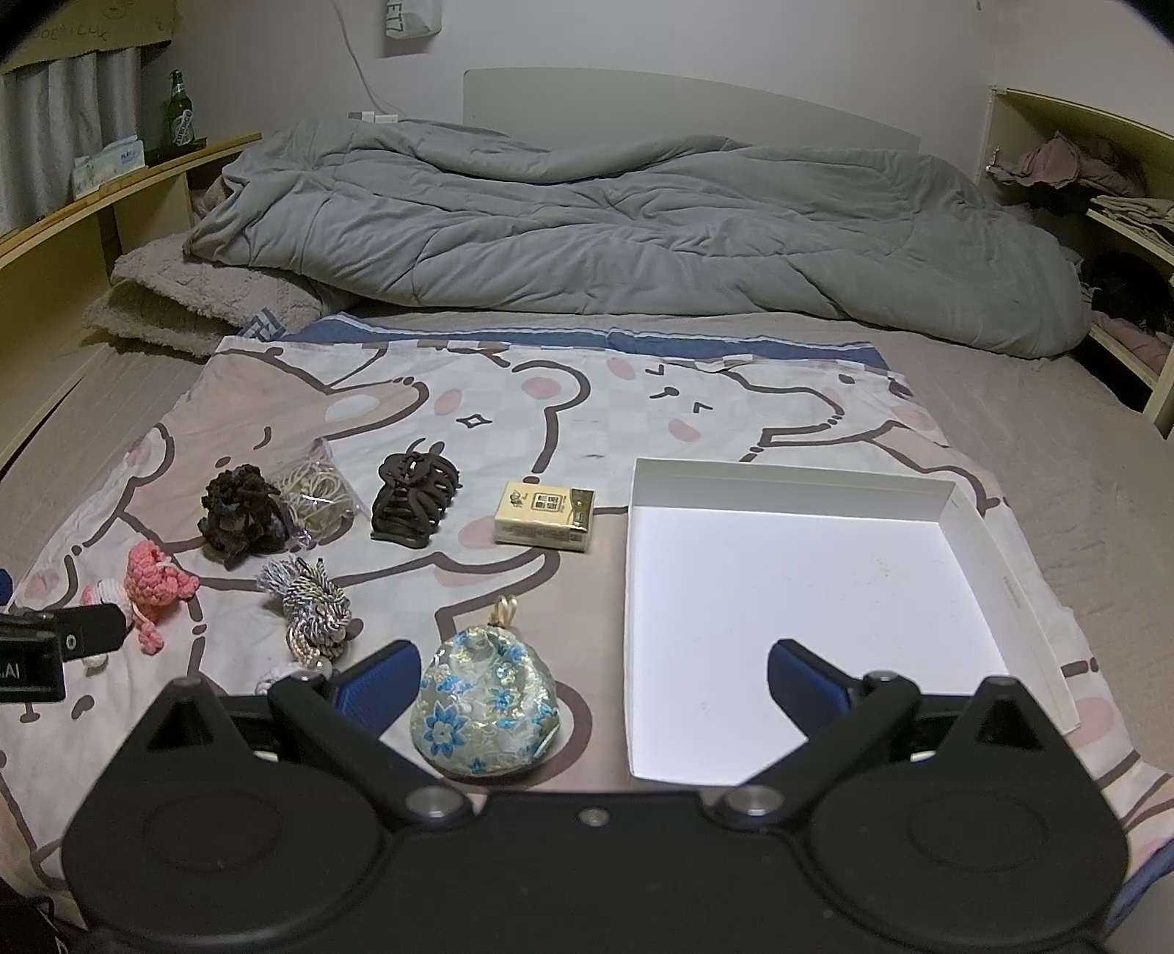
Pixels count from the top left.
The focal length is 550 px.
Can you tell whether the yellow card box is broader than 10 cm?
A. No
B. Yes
A
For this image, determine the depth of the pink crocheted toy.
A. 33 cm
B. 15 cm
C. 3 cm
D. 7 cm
A
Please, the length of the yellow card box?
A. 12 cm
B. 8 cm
B
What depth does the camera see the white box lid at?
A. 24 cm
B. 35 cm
B
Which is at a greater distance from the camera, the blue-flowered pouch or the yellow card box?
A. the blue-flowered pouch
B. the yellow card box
B
